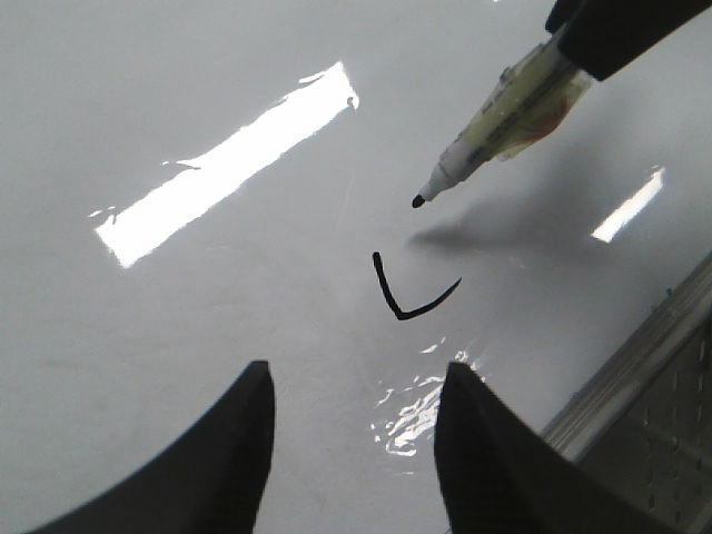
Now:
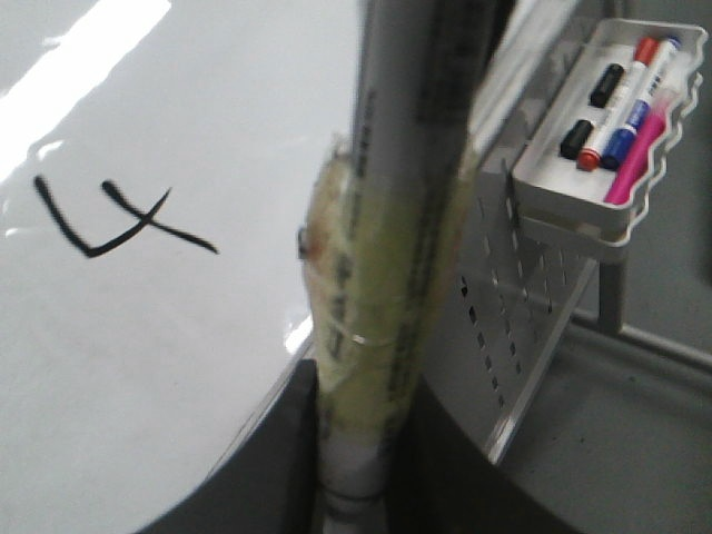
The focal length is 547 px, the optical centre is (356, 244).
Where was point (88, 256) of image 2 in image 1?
[399, 318]
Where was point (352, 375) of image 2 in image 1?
moved
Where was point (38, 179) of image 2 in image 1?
[375, 255]
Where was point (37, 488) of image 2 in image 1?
[343, 489]
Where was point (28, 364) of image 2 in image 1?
[351, 390]
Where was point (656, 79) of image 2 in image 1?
out of view
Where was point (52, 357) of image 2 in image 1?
[367, 389]
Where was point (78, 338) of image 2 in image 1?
[385, 379]
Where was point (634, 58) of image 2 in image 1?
out of view
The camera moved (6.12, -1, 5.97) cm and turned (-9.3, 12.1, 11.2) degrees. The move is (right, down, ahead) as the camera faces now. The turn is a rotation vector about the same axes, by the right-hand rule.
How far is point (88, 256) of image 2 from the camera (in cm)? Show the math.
In image 1: (399, 318)
Lens distortion: small
Corrected for the turn = (399, 318) rotated by (9.3, -12.1, -11.2) degrees = (288, 231)
Disparity in x = 288 - 88 = 200 px
Pixels from centre = 288 - 356 = -68 px
Depth = (focal length · move right - pixels from centre · move ahead) / disparity = (547 · 6.12 - (-68) · 5.97) / 200 = (3347.64 - (-405.96)) / 200 = 3753.6 / 200 = 18.8 cm
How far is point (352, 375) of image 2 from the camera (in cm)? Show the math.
In image 1: it moved, so can't triangulate
Depth ≈ 8.5 cm
